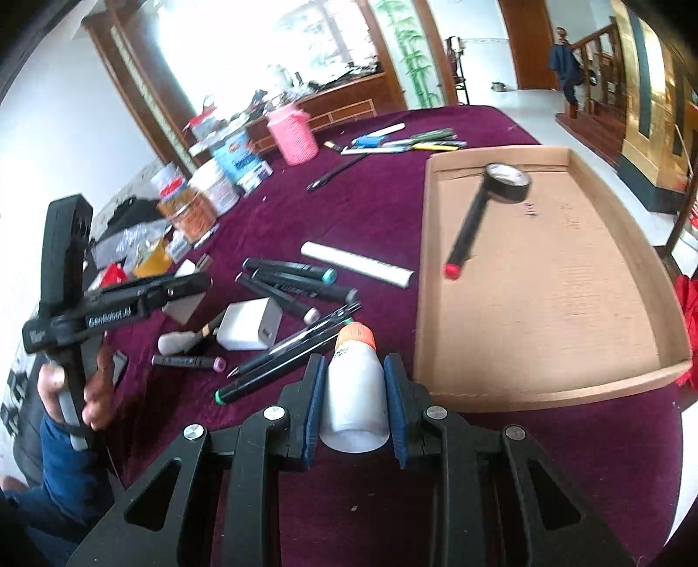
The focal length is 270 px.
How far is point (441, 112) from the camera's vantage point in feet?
1.703

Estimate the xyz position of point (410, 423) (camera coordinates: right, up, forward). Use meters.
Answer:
(0.019, -0.040, 0.076)

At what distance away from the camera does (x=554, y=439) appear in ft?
0.369

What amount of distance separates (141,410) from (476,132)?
0.706m

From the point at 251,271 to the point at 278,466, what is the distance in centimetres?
30.1

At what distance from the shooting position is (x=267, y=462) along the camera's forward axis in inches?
2.29

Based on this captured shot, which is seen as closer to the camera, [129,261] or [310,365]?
[310,365]

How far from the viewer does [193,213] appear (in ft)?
1.469

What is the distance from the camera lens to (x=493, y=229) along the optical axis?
0.235m

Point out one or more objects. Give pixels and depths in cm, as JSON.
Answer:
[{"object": "cardboard tray", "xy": [546, 392], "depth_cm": 13.0}, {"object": "white orange-capped bottle", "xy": [354, 384], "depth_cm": 10.1}]

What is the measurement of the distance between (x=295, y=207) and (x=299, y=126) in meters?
0.229

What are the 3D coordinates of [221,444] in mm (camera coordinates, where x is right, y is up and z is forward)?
(-39, -45, 66)

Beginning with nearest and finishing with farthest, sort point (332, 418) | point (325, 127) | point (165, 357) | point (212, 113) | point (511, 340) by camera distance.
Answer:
1. point (332, 418)
2. point (511, 340)
3. point (165, 357)
4. point (212, 113)
5. point (325, 127)

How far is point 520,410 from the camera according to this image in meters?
0.135

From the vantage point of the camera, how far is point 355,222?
332mm

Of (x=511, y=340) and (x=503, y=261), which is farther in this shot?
(x=503, y=261)

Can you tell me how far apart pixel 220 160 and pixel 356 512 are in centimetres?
66.8

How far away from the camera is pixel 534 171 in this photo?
263 millimetres
